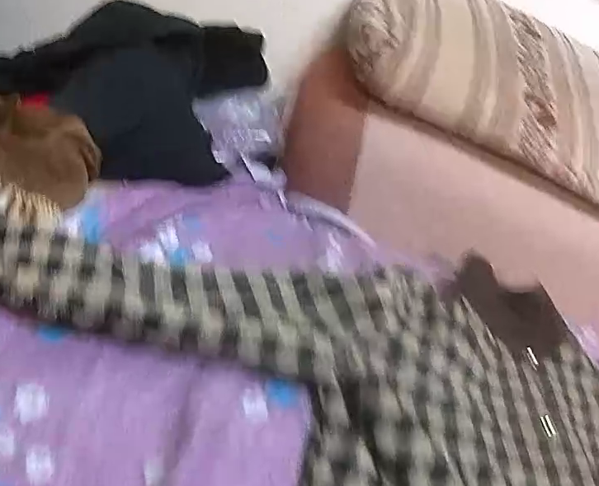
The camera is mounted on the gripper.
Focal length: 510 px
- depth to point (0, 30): 0.91 meters
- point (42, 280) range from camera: 0.33 meters
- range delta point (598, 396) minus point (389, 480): 0.17 meters
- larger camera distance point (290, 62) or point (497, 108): point (290, 62)
